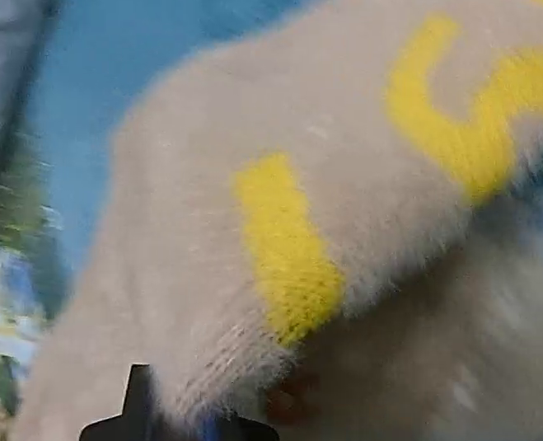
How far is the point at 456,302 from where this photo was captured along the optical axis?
17.2 centimetres

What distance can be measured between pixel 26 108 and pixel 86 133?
0.127m

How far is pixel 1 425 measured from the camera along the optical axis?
576 millimetres

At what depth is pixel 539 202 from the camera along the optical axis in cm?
16.8

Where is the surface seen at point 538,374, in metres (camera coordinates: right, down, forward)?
(0.098, 0.052, 0.159)

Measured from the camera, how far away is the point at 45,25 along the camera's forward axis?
40.6 cm

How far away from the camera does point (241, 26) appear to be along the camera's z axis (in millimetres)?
255

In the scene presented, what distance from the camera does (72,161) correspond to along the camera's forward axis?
1.256ft

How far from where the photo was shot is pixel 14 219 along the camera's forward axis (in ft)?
1.557

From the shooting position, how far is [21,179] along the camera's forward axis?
0.457 m

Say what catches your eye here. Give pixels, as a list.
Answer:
- beige garment (393, 161)

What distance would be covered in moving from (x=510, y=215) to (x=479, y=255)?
0.062 feet

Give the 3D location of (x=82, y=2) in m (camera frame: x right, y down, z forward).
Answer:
(-0.144, -0.178, 0.362)

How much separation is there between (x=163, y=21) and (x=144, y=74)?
0.124 ft
